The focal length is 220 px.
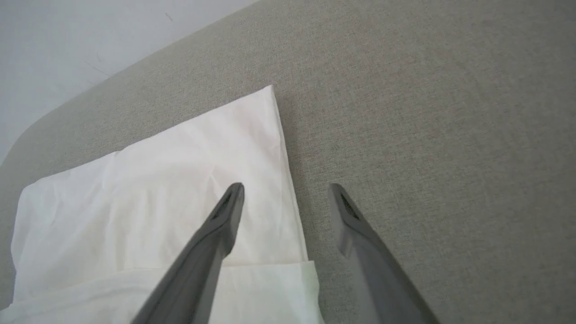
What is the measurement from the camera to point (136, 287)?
175mm

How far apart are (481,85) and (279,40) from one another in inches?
7.99

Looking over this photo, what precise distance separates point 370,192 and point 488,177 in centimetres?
7.2

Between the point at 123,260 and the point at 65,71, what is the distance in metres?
0.645

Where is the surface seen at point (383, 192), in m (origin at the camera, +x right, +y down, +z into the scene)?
(0.068, 0.022, 0.154)

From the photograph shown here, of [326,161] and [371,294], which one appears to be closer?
[371,294]

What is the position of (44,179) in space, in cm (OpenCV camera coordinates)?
(-34.4, 2.8, 30.0)

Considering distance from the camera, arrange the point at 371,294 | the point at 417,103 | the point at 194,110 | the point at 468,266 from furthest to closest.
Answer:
the point at 194,110
the point at 417,103
the point at 468,266
the point at 371,294

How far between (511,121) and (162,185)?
28.0 centimetres

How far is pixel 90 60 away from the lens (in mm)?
534

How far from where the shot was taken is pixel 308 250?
0.158 metres

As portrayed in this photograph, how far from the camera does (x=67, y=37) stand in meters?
0.474

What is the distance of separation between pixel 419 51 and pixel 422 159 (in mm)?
104

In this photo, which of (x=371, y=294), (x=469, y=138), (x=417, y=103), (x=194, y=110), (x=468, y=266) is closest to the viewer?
(x=371, y=294)

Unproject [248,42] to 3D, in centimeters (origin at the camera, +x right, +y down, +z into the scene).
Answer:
(-4.9, -15.0, 28.1)

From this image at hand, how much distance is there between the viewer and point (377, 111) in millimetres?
178

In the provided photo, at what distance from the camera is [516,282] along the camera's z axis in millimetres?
114

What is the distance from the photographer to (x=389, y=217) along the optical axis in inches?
5.82

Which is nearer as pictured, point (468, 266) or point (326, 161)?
point (468, 266)

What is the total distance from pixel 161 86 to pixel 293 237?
0.280 metres

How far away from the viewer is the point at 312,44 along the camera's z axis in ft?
0.783

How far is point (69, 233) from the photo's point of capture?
23.3 centimetres
